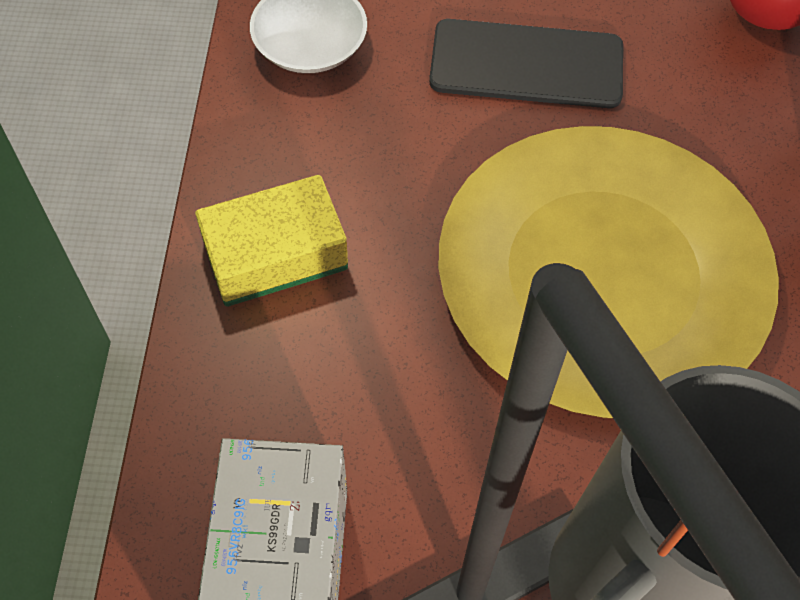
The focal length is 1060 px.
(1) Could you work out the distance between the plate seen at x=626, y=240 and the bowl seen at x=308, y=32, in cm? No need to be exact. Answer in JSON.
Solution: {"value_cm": 30}
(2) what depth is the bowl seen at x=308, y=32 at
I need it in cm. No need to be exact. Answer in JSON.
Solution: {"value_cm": 83}
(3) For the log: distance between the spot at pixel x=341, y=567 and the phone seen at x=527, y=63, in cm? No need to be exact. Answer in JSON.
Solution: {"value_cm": 41}
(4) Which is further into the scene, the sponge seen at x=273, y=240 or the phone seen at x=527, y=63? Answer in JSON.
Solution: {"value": "phone"}
